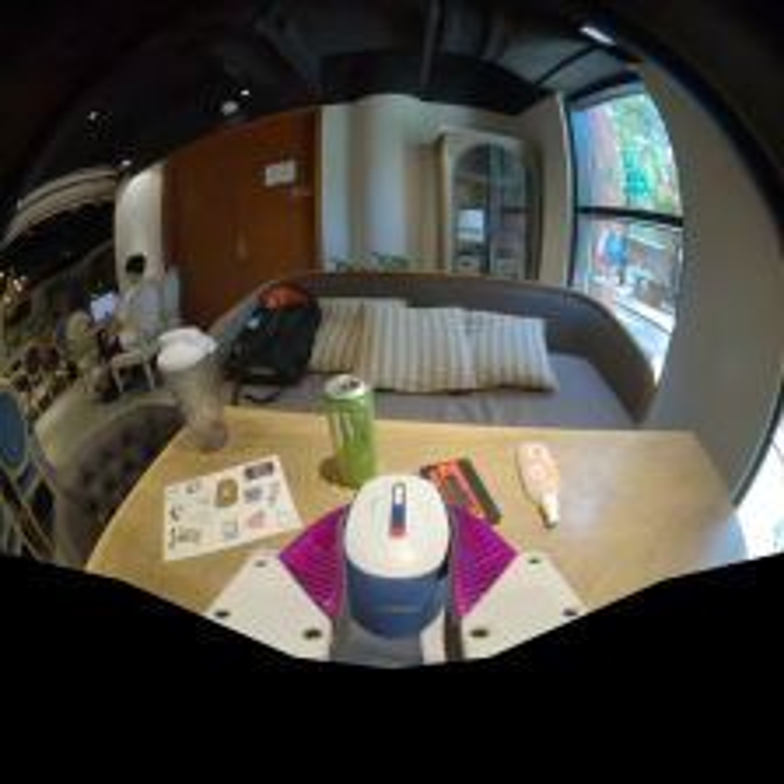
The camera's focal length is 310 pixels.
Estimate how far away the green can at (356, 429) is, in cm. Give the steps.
Actual size ≈ 4.8 cm
Edges: (334, 434), (372, 427)
Size in pixels = √((372 - 334)² + (434 - 427)²) = 39 px
Depth = focal length × actual size / size in pixels = 310 × 4.8 / 39 = 38.2 cm
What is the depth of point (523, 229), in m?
2.209
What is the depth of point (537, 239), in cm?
217.8
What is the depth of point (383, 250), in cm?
256.8
